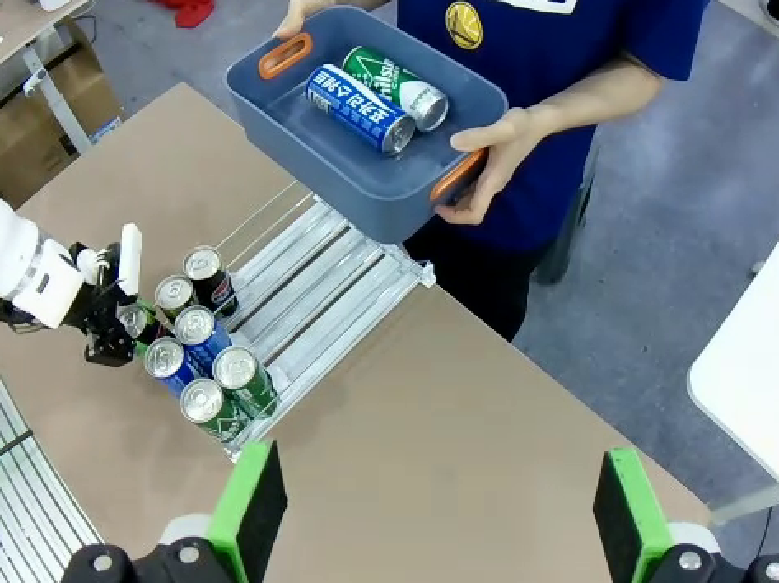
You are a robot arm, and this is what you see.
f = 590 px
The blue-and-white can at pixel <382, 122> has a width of 4.7 centimeters.
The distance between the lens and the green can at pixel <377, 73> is 65.1 centimeters.
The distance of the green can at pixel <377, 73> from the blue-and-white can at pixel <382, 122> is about 8.4 centimeters.
